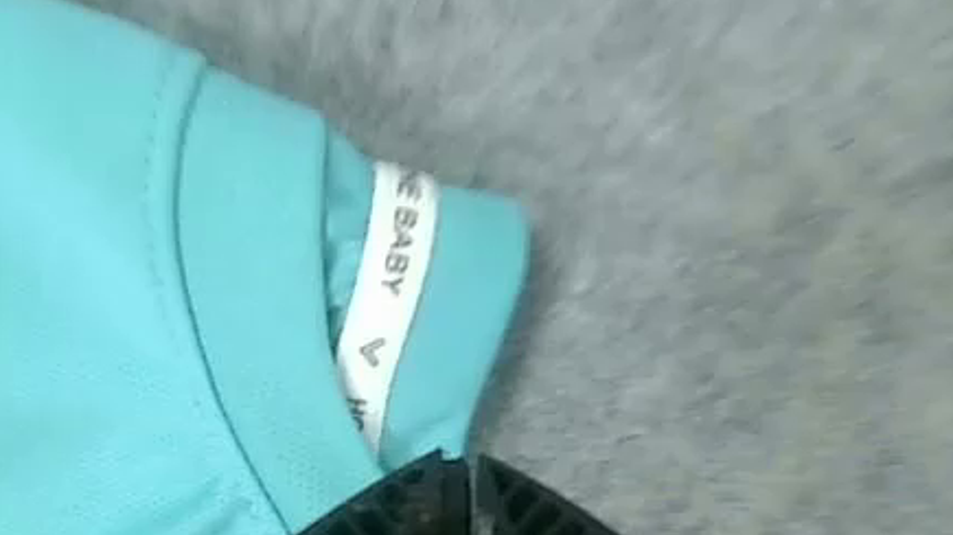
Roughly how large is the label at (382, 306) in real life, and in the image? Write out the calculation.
Actual span ≈ 4.1 cm
Opposite edges: (359, 422), (410, 172)
Apparent span = √((410 - 359)² + (422 - 172)²) = 255 px
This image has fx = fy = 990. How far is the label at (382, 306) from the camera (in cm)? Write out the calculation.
Depth = focal length × actual span / apparent span = 990 × 4.1 / 255 = 15.9 cm
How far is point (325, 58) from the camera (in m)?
0.158
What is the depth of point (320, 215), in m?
0.153
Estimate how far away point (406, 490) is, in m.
0.124
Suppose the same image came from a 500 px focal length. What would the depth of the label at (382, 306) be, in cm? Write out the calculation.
Depth = focal length × actual span / apparent span = 500 × 4.1 / 255 = 8.0 cm
